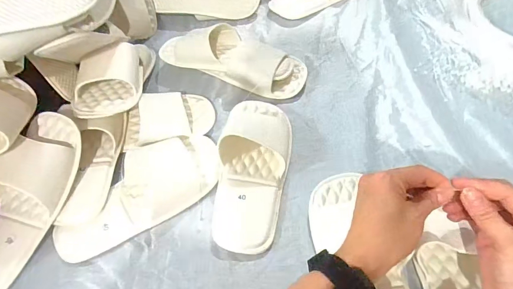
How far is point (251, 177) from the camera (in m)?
0.447
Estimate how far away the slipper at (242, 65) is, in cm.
60.8
